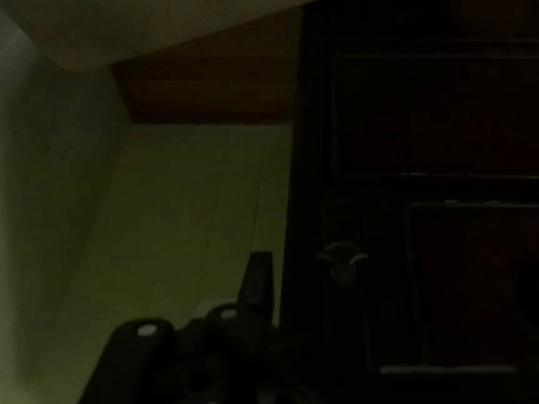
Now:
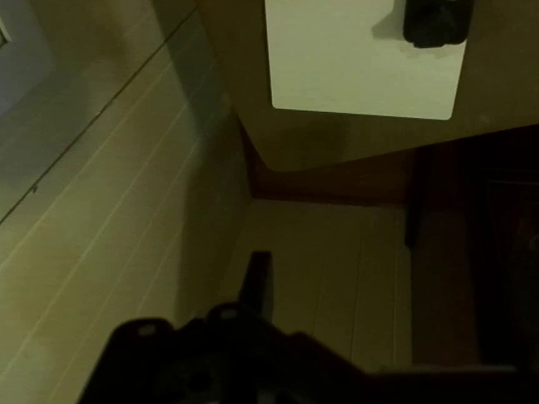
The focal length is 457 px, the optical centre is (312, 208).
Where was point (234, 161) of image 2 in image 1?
[92, 78]
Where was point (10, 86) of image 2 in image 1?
out of view
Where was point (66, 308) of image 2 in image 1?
out of view
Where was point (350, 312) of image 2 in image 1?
[248, 248]
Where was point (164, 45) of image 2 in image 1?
out of view
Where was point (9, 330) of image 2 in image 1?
out of view
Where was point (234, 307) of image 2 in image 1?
on the gripper
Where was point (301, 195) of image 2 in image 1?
[191, 117]
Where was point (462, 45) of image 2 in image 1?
out of view
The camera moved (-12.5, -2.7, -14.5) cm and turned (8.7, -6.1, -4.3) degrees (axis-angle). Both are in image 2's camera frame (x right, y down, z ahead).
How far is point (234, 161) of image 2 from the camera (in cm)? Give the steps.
Match in image 1: (92, 78)
Lens distortion: small
Without the rotation = (92, 78) rotated by (-8.7, 6.1, 4.3) degrees = (162, 141)
Shift in x = 162 - 234 = -72 px
Pixels from centre = 162 - 312 = -150 px
Depth = (focal length * move right - pixels from centre * move ahead) / shift = (457 * (-12.5) - (-150) * (-14.5)) / (-72) = (-5712.5 - 2175) / (-72) = -7887.5 / (-72) = 109.5 cm
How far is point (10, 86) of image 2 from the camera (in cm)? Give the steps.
Match in image 1: out of view, so can't triangulate
Estimated depth: about 38.3 cm
